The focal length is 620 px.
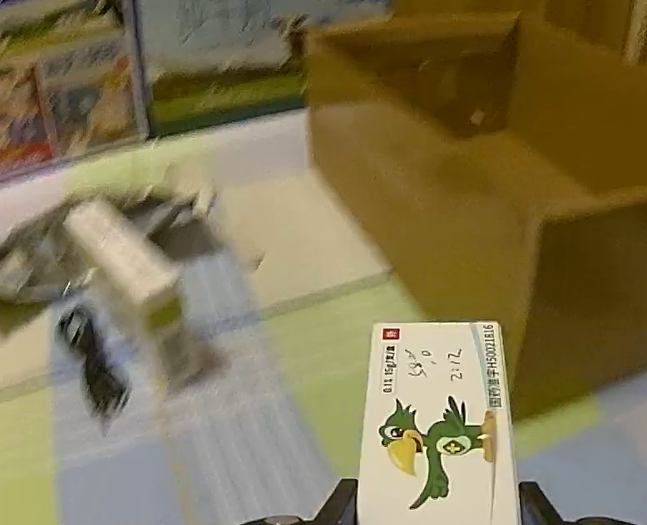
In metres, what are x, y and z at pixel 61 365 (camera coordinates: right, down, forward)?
(-0.172, 0.060, 0.375)

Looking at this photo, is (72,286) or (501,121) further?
(501,121)

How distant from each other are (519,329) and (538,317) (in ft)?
0.034

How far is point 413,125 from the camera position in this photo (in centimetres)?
32.0

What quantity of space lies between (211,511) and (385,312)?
172 mm

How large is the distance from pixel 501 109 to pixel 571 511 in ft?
1.429

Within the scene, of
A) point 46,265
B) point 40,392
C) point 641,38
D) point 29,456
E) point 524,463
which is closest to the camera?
point 524,463

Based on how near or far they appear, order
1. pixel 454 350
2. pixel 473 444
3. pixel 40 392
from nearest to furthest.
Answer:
pixel 473 444 → pixel 454 350 → pixel 40 392

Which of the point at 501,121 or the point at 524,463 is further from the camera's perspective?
the point at 501,121

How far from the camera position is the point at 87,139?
0.612 metres

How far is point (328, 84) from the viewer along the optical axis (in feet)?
1.497

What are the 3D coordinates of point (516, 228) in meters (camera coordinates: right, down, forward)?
(0.080, -0.015, 0.252)

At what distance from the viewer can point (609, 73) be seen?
439 millimetres

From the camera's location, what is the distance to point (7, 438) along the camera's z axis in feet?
1.069

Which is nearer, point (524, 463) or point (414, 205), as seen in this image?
point (524, 463)

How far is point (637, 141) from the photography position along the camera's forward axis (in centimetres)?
43.0

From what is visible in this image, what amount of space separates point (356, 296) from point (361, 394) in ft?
0.287

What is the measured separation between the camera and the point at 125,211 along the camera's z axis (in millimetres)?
426

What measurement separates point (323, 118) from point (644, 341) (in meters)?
0.299

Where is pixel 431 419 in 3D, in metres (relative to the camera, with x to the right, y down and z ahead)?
(0.026, 0.038, 0.148)

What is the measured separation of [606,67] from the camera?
0.443m

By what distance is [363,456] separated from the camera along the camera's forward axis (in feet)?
0.466

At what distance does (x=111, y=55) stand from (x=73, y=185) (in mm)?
132
